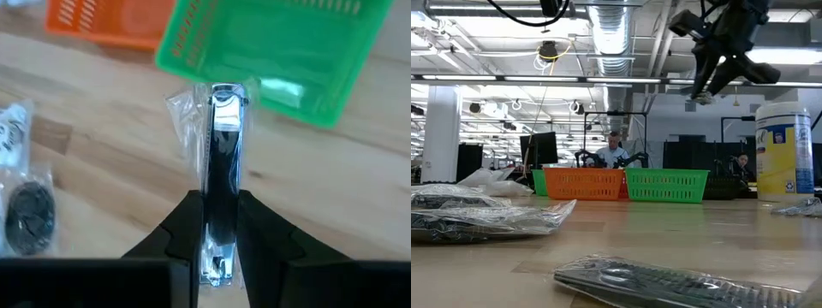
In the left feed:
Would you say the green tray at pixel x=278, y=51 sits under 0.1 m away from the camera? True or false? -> false
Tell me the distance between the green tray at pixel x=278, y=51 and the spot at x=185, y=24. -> 0.089 m
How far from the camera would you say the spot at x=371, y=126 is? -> 0.236 m
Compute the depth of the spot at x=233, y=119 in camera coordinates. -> 0.095 m
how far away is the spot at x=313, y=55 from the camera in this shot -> 0.250 m
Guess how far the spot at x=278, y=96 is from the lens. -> 0.259 m
